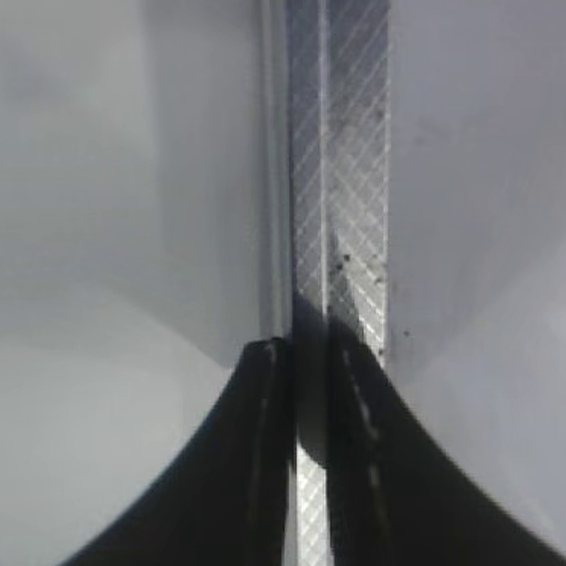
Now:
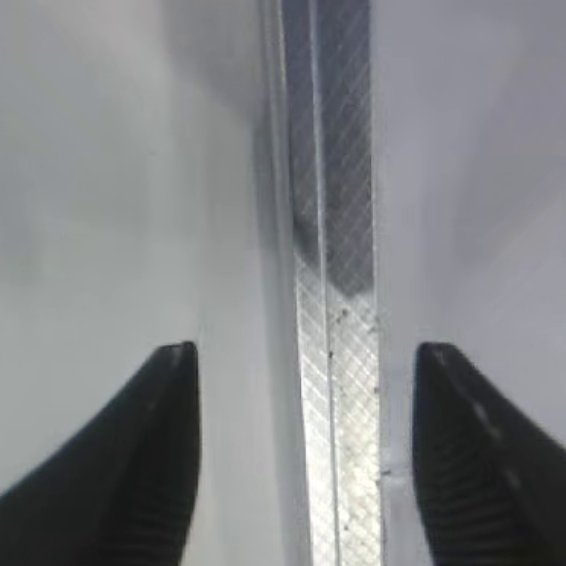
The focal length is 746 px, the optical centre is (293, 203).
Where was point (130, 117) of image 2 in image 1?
[86, 12]
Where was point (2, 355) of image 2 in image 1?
out of view
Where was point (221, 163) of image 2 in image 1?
[201, 75]
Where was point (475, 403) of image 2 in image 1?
on the gripper
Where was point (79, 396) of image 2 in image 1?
[29, 359]
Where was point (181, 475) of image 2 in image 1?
on the gripper
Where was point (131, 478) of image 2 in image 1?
on the gripper
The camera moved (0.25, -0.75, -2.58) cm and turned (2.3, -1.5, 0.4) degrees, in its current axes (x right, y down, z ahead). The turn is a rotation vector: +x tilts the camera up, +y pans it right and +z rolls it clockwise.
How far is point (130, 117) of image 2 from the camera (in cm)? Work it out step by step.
In image 1: (86, 12)
Lens distortion: small
Without the rotation = (86, 12) rotated by (-2.3, 1.5, -0.4) degrees = (108, 46)
Disparity in y = 46 - 117 = -71 px
Pixels from centre = 46 - 203 = -157 px
Depth = (focal length · move down - pixels from centre · move ahead) / disparity = (746 · (-0.75) - (-157) · (-2.58)) / (-71) = (-559.5 - 405.06) / (-71) = -964.56 / (-71) = 13.6 cm
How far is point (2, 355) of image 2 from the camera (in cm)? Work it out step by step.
In image 1: out of view, so can't triangulate
Depth by eye ≈ 14.6 cm
